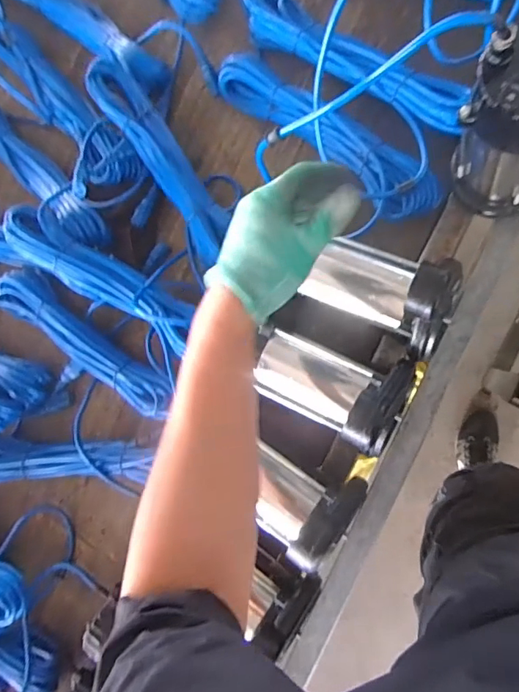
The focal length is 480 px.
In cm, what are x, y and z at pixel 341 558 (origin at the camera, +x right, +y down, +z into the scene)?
(11.1, 27.3, 62.5)

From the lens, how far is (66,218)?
0.692 metres

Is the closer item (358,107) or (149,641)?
(149,641)

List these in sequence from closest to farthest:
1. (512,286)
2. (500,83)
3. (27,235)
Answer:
(500,83), (27,235), (512,286)

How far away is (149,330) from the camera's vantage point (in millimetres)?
709

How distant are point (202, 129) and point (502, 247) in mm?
447

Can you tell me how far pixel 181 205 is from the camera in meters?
0.664

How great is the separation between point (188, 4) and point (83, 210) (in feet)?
1.073

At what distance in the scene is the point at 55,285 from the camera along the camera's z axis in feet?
2.499

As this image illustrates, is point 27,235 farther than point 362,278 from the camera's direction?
Yes

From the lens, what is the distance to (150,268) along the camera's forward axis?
69.5cm

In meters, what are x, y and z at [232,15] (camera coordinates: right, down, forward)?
(-0.036, -0.514, 0.737)

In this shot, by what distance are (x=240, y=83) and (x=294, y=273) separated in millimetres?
420

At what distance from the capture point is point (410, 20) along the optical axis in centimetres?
62.8

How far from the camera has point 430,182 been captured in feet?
1.833

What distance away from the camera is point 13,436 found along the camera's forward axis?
2.597 feet

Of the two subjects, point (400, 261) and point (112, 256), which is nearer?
point (400, 261)

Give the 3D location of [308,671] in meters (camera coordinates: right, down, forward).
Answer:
(0.068, 0.412, 0.627)

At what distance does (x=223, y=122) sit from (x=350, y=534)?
23.35 inches

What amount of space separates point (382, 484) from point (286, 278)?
1.142ft

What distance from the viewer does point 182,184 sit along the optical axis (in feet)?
2.140

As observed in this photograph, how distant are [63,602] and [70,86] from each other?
767 mm

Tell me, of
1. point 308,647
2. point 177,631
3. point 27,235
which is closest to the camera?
point 177,631
